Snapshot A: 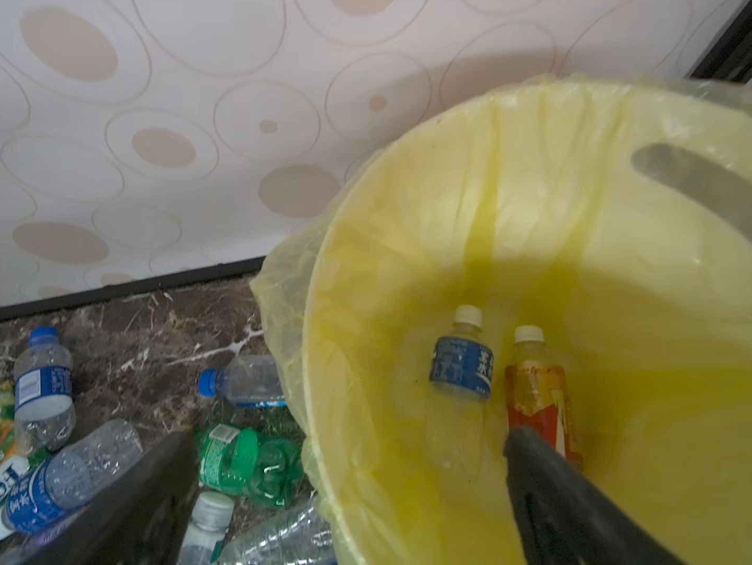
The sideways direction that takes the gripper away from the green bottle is right.
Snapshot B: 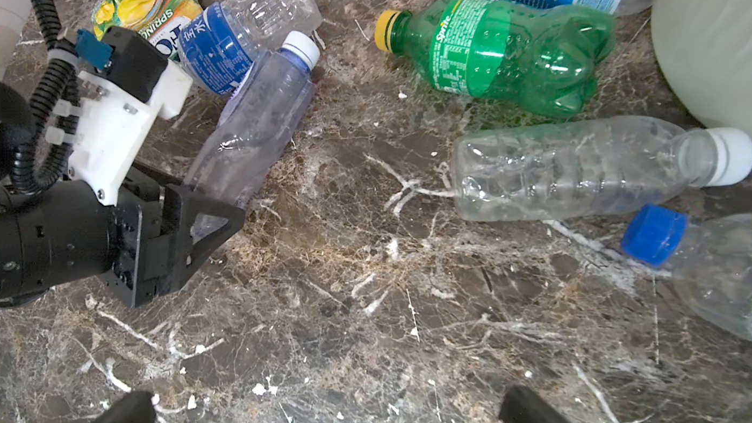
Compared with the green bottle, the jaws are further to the left in the image.
